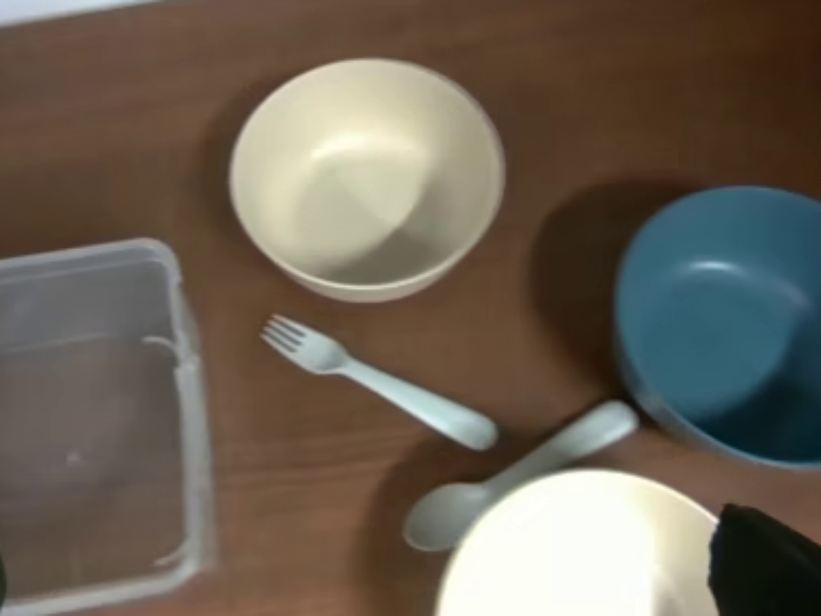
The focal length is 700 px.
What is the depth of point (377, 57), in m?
0.57
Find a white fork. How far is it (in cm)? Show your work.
Location: (316, 353)
Opposite edges: (266, 328), (494, 442)
Size in pixels = √((494 − 266)² + (442 − 328)²) = 255 px
Real size ≈ 16.3 cm
Depth = focal length × real size / size in pixels = 700 × 16.3 / 255 = 44.7 cm
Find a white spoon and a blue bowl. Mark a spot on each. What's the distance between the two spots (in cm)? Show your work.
White spoon: pixel (441, 515), depth ≈ 41.4 cm
Blue bowl: pixel (778, 346), depth ≈ 44.5 cm
Offset across the image ≈ 24.1 cm
Depth offset = 44.5 − 41.4 = 3.1 cm
Total distance = √(offset across the image² + depth offset²) = √(24.1² + 3.1²) = 24.3 cm
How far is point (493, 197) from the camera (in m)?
0.43
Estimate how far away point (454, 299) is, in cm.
47.1
